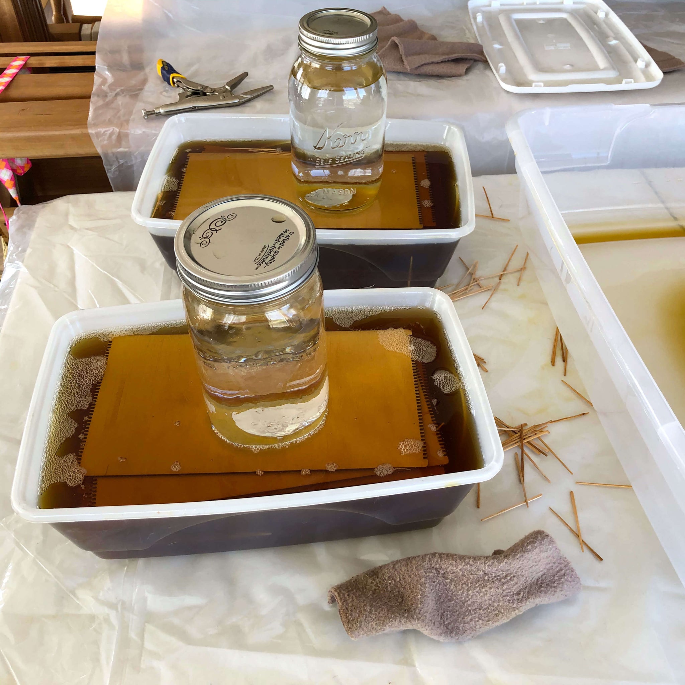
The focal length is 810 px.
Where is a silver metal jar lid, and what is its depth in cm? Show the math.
Pixel: (245, 249)
Endpoints: (177, 257), (315, 241)
Size in the image = sqrt((315 - 177)**2 + (257 - 241)**2) = 139 px
Real size ~ 8.7 cm
Depth = focal length * real size / size in the image = 810 * 8.7 / 139 = 50.7 cm
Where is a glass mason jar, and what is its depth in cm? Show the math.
Pixel: (256, 318)
Endpoints: (237, 197), (275, 446)
Size in the image = sqrt((275 - 237)**2 + (446 - 197)**2) = 252 px
Real size ~ 16.8 cm
Depth = focal length * real size / size in the image = 810 * 16.8 / 252 = 54.0 cm
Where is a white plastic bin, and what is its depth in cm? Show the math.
Pixel: (251, 510)
Endpoints: (15, 473), (501, 449)
Size in the image = sqrt((501 - 15)**2 + (473 - 449)**2) = 487 px
Real size ~ 35.3 cm
Depth = focal length * real size / size in the image = 810 * 35.3 / 487 = 58.7 cm
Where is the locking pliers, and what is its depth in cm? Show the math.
Pixel: (201, 92)
Endpoints: (142, 110), (273, 88)
Size in the image = sqrt((273 - 142)**2 + (110 - 88)**2) = 133 px
Real size ~ 17.2 cm
Depth = focal length * real size / size in the image = 810 * 17.2 / 133 = 104.8 cm
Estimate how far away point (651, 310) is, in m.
0.79
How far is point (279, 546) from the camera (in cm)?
63.9
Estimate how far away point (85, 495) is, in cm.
58.9
